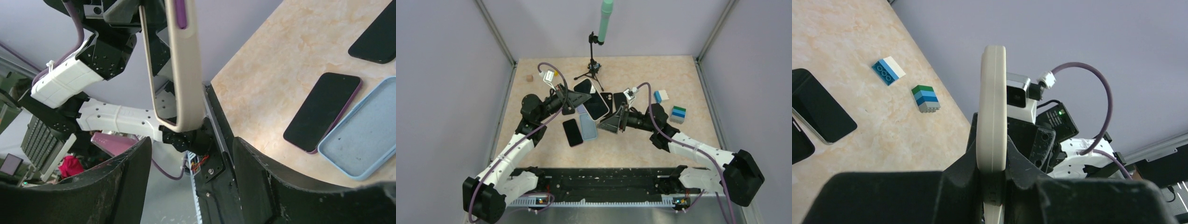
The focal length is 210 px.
From where the picture was taken, the case located at (992, 107) is about 0.092 m away.
The point at (1073, 97) appears at a camera distance of 0.767 m.
The case located at (992, 107) and the point at (848, 187) are 0.065 m apart.
The range from the camera to the point at (848, 187) is 0.033 m.
Of the point at (800, 195) and the point at (998, 91), the one sitting further away is the point at (800, 195).
Subtracting the depth of the point at (898, 75) from that of the point at (1031, 54) gives 0.191 m.
The depth of the point at (942, 81) is 0.877 m.
